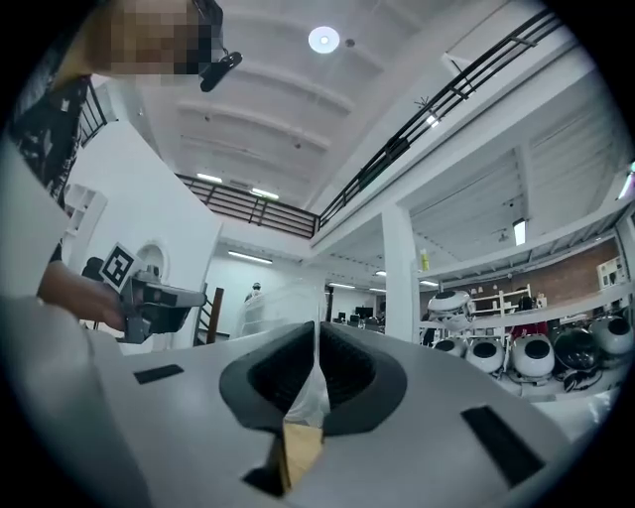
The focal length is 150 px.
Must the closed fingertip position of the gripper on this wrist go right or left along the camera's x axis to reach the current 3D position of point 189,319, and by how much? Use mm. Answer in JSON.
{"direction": "left", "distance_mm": 1373}

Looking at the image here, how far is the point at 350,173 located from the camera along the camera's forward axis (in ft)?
18.69

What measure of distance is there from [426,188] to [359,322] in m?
5.73

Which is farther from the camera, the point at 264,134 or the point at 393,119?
the point at 264,134

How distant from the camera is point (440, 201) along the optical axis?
1.69 meters

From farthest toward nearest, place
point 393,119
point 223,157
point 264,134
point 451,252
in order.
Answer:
1. point 223,157
2. point 264,134
3. point 393,119
4. point 451,252

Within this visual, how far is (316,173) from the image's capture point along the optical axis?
18.347 feet

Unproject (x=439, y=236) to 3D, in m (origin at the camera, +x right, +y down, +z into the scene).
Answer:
(2.374, -0.281, 2.462)

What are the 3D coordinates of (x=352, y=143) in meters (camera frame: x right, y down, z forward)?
(0.888, -2.707, 3.257)

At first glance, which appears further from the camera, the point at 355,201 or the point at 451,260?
the point at 451,260

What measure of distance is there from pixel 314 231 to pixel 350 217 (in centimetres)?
190.8

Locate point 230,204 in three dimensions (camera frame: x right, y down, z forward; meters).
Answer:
(-2.207, -1.177, 3.439)

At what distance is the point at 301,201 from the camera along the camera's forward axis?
7332 mm

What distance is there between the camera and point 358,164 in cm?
525.7

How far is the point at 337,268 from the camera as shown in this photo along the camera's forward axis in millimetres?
5107

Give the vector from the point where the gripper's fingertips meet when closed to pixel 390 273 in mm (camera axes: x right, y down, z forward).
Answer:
(748, 174, 1324)

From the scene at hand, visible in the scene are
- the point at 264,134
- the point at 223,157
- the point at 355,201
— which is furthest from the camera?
the point at 223,157

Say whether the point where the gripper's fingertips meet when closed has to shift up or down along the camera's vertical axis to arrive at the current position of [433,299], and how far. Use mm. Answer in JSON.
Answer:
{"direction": "down", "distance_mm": 366}

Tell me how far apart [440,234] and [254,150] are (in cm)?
648.1

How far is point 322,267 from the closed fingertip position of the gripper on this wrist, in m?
5.15

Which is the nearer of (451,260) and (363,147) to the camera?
(451,260)

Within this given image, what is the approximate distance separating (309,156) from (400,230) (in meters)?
5.09

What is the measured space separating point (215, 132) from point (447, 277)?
7514mm

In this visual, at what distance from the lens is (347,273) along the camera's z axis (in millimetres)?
5540

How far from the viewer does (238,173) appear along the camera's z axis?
19.652ft

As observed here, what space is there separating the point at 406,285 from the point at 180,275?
235.6 centimetres

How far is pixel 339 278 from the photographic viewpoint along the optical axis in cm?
630.9
